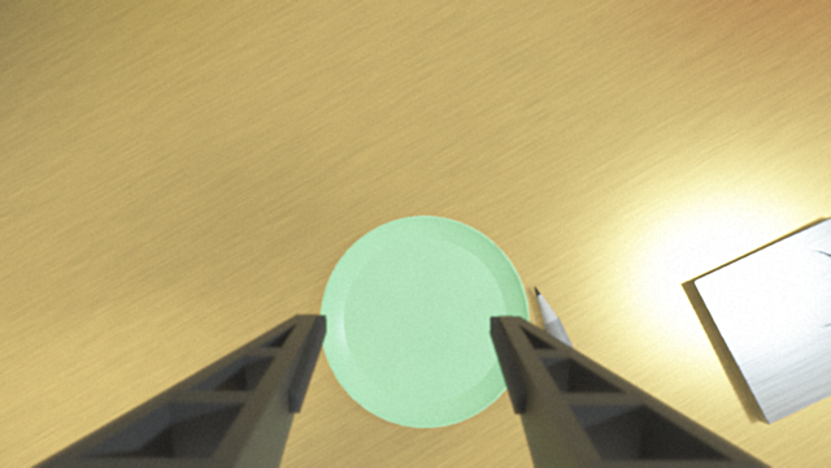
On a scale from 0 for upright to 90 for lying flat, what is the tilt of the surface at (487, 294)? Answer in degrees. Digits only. 90
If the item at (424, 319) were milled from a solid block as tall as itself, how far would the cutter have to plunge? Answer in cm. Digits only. 0.9
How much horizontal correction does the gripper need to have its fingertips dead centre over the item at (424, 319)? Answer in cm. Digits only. 0.6
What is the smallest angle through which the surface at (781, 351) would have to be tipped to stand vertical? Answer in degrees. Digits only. 90
